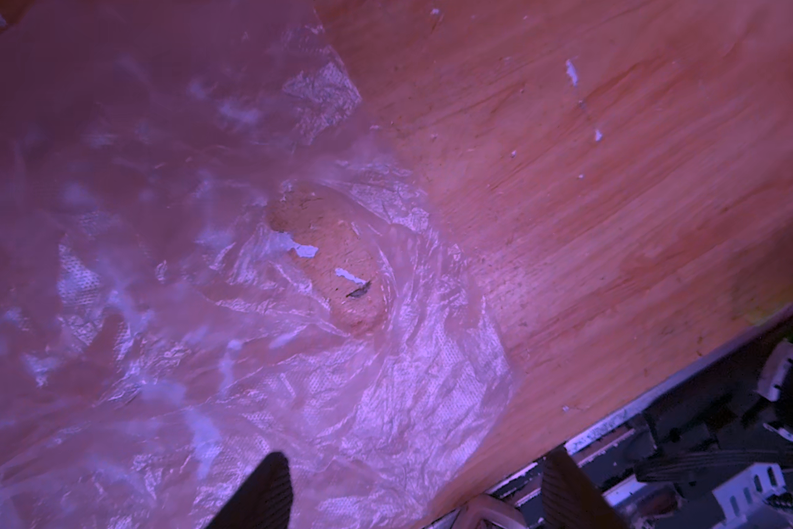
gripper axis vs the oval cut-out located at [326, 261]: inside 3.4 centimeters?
No
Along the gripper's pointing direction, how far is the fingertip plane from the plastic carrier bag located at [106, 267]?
About 10.4 centimeters
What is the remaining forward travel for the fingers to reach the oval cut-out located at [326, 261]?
About 11.9 centimeters
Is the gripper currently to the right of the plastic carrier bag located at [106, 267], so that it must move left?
Yes
